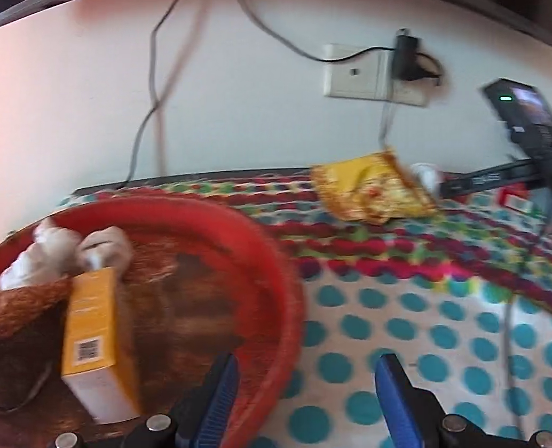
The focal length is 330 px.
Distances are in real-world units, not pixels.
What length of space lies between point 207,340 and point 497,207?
457 millimetres

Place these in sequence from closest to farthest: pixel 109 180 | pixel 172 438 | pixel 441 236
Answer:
pixel 172 438 < pixel 441 236 < pixel 109 180

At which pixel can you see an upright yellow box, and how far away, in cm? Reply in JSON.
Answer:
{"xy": [97, 346], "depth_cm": 14.3}

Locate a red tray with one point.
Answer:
(278, 277)

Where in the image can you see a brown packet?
(6,346)

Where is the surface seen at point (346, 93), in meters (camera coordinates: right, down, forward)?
(0.105, -0.207, 0.477)

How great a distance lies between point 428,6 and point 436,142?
255mm

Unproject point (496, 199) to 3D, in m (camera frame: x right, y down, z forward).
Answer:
(0.355, -0.052, 0.448)

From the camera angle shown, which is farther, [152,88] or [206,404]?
[152,88]

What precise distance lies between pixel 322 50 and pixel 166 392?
0.474 m

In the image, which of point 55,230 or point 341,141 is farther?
point 341,141

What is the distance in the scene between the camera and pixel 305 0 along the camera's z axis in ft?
1.325

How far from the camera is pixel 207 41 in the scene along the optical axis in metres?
0.421

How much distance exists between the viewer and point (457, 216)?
0.390 metres

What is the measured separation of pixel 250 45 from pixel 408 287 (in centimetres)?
39.3

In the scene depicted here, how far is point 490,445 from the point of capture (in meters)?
0.051

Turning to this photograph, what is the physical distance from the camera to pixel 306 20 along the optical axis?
1.380 ft

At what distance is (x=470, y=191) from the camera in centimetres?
26.8

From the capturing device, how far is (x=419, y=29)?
433 millimetres

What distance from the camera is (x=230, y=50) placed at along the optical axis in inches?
17.01
